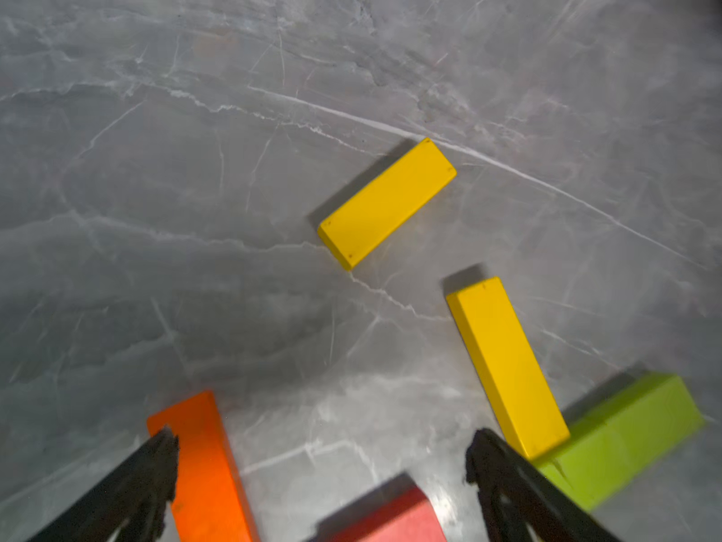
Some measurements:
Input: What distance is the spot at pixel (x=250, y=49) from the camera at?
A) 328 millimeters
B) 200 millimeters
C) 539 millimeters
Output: B
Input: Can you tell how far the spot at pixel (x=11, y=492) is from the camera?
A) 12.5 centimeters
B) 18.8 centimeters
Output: A
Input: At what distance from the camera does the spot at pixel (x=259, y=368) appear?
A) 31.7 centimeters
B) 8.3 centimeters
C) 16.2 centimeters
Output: C
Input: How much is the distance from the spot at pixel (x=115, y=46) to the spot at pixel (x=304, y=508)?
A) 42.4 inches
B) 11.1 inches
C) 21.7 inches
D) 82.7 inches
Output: B
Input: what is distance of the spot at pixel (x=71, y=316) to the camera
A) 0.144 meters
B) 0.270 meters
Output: A
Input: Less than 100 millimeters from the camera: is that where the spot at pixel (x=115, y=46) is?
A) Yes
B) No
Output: B
